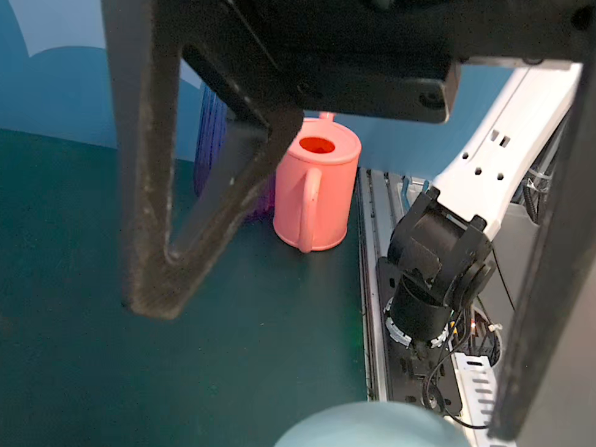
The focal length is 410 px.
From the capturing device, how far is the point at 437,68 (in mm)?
112

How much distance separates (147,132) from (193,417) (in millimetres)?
303

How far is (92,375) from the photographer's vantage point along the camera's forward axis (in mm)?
367

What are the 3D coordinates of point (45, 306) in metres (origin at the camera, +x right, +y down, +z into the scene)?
(-0.227, 0.074, 0.418)

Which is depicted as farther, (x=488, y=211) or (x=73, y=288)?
(x=73, y=288)

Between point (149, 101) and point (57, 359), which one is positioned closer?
point (149, 101)

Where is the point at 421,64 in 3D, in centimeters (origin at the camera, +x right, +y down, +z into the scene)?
(3.5, -4.0, 11.4)

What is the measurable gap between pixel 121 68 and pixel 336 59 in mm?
56

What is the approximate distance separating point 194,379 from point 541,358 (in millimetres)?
345

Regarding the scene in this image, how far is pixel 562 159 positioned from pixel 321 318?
0.391m

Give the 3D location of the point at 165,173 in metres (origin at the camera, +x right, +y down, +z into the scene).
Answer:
(-0.029, -0.010, 0.101)

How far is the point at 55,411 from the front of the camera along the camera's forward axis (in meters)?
0.342

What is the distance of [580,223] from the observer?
6.0cm

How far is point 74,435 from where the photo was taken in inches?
12.92

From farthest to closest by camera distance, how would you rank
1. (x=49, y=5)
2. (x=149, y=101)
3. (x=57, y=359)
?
(x=49, y=5) > (x=57, y=359) > (x=149, y=101)

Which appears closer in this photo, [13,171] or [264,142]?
[264,142]

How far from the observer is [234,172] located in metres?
0.125

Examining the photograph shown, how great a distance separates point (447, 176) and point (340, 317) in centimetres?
18.1

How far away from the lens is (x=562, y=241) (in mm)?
62

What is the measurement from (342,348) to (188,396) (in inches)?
5.81

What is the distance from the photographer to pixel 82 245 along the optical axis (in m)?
0.483

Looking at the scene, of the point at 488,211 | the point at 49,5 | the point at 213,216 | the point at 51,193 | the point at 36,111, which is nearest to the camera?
the point at 213,216

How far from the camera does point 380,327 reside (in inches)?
16.90
